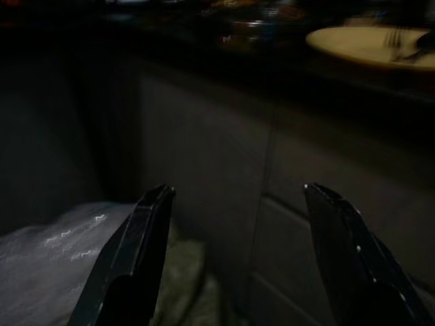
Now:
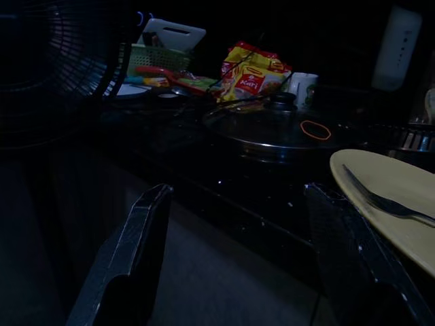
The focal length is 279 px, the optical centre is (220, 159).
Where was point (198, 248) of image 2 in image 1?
[196, 103]
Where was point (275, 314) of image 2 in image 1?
[248, 135]
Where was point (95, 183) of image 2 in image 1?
[114, 76]
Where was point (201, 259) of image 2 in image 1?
[199, 112]
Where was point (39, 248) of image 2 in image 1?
[75, 128]
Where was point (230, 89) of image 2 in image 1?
out of view
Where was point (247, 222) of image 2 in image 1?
[227, 60]
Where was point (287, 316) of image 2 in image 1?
[255, 133]
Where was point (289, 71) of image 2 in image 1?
out of view
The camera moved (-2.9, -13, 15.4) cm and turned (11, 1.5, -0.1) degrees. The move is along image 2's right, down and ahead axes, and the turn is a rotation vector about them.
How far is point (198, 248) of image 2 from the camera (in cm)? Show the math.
Match in image 1: (196, 103)
Lens distortion: small
Without the rotation = (196, 103) rotated by (-11, -1.5, 0.1) degrees = (189, 157)
Parallax in y = 157 - 248 = -91 px
Pixels from centre = 157 - 159 = -2 px
Depth = (focal length * move down - pixels from centre * move ahead) / parallax = (279 * (-13) - (-2) * 15.4) / (-91) = (-3627 - (-30.8)) / (-91) = -3596.2 / (-91) = 39.5 cm
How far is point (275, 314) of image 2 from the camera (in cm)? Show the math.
Match in image 1: (248, 135)
Lens distortion: small
Without the rotation = (248, 135) rotated by (-11, -1.5, 0.1) degrees = (241, 189)
Parallax in y = 189 - 314 = -125 px
Pixels from centre = 189 - 159 = 30 px
Depth = (focal length * move down - pixels from centre * move ahead) / parallax = (279 * (-13) - 30 * 15.4) / (-125) = (-3627 - 462) / (-125) = -4089 / (-125) = 32.7 cm
